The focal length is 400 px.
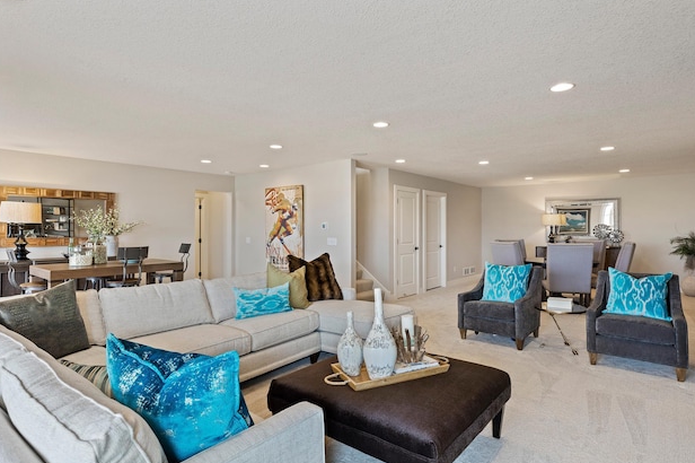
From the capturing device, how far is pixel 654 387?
3.08m

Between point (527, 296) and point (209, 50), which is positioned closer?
point (209, 50)

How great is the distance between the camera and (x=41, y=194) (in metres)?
5.62

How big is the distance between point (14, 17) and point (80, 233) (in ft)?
15.7

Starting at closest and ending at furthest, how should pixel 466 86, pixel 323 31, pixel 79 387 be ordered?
1. pixel 79 387
2. pixel 323 31
3. pixel 466 86

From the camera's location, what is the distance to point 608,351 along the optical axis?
11.5 ft

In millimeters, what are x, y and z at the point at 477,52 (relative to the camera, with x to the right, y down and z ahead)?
(779, -1069, 2394)

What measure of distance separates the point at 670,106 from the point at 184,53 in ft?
12.7

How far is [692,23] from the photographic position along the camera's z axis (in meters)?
2.05

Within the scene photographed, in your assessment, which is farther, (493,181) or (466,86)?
(493,181)

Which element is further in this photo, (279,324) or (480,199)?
(480,199)

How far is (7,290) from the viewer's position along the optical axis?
5.13 m

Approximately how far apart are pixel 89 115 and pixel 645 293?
5.33 meters

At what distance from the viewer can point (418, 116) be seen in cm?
373

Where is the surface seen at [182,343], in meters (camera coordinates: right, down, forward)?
(-1.10, 0.74, 2.64)

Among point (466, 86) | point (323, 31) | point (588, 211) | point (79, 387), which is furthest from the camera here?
point (588, 211)

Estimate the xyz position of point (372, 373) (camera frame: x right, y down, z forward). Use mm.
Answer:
(135, 757, 2131)

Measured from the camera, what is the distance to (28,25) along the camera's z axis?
2.07 metres

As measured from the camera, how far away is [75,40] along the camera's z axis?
7.32 ft

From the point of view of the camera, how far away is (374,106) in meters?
3.42

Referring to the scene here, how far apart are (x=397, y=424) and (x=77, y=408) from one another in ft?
4.16

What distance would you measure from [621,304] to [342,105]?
3.12m

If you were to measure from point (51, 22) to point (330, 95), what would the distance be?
176cm
